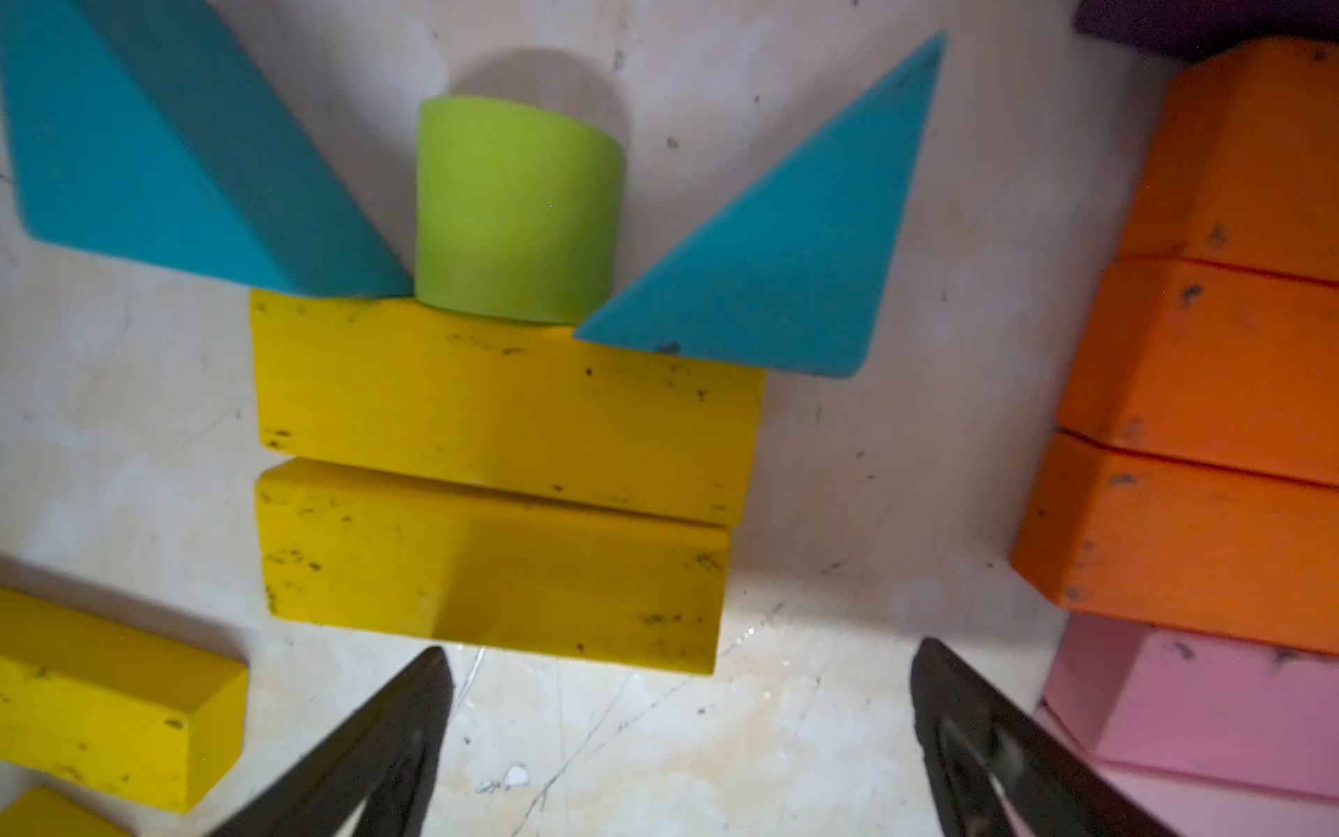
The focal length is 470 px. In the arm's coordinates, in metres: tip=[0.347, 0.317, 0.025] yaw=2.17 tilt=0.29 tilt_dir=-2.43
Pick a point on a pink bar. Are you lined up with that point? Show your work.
Pink bar: pixel (1194, 716)
Where the gripper would land: (675, 680)
Gap right in the picture ≈ 0.101 m
Gap up in the picture ≈ -0.003 m
Picture right, in the arm's axes = (cos(yaw), sin(yaw)) = (cos(2.17), sin(2.17)) = (-0.564, 0.826)
Picture up, in the arm's axes = (-sin(yaw), cos(yaw)) = (-0.826, -0.564)
Move = gap right × picture right + gap up × picture up = 0.101 × (-0.564, 0.826) + (-0.003) × (-0.826, -0.564) = (-0.054, 0.085) m
New position = tip + move = (0.347, 0.317) + (-0.054, 0.085) = (0.293, 0.402) m
Distance to move = √((-0.054)² + 0.085²) = 0.101 m
Lined up (within 0.02 m)? 0.101 ≥ 0.02, so no
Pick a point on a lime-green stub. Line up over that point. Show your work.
Lime-green stub: pixel (517, 210)
Where the gripper would land: (675, 680)
Gap right in the picture ≈ -0.026 m
Gap up in the picture ≈ 0.083 m
Picture right, in the arm's axes = (cos(yaw), sin(yaw)) = (cos(2.17), sin(2.17)) = (-0.564, 0.826)
Picture up, in the arm's axes = (-sin(yaw), cos(yaw)) = (-0.826, -0.564)
Move = gap right × picture right + gap up × picture up = -0.026 × (-0.564, 0.826) + 0.083 × (-0.826, -0.564) = (-0.054, -0.068) m
New position = tip + move = (0.347, 0.317) + (-0.054, -0.068) = (0.293, 0.249) m
Distance to move = √((-0.054)² + (-0.068)²) = 0.087 m
Lined up before the move (within 0.02 m)? 0.087 ≥ 0.02, so no
